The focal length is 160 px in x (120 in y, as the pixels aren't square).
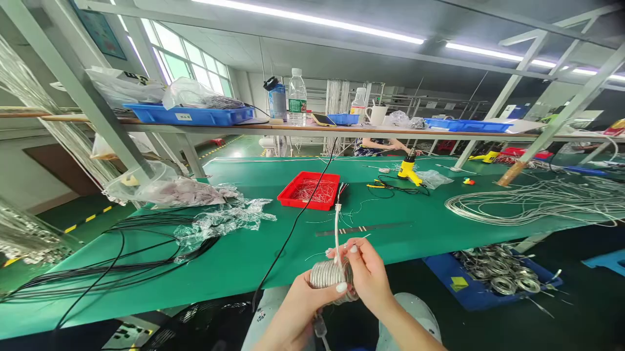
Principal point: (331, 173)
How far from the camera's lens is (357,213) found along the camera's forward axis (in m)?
0.690

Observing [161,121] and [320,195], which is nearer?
[161,121]

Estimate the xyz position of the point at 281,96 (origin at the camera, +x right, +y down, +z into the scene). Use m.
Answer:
(-0.194, -0.401, 0.613)

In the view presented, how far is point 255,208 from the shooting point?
67.2 centimetres

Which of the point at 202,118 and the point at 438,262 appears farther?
the point at 438,262

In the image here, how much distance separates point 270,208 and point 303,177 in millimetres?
350

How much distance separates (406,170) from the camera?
107.6cm

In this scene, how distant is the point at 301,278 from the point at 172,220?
2.224 ft

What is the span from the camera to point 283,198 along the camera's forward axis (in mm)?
700

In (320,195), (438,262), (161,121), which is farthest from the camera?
(438,262)

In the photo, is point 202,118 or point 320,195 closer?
point 202,118

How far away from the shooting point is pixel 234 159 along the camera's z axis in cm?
127.6

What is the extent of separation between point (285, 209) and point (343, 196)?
0.302 m

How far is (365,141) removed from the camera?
1588mm

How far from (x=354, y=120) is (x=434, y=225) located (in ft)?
2.268

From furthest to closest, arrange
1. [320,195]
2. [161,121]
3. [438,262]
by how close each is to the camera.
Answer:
[438,262] > [320,195] > [161,121]

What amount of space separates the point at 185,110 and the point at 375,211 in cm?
80.9

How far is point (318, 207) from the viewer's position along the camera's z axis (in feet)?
2.293

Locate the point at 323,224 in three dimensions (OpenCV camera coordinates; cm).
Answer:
(-3.2, 25.2, 60.0)

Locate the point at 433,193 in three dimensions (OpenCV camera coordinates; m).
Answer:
(0.612, 0.150, 0.944)

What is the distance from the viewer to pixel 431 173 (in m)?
1.200

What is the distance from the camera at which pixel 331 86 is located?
2218 mm

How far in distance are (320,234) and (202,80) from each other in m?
5.671
